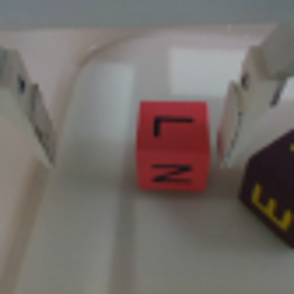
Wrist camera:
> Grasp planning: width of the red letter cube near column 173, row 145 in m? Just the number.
0.033
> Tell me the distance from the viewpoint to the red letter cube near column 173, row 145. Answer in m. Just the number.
0.173
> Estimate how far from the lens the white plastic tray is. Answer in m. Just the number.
0.185
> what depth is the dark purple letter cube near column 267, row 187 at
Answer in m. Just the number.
0.165
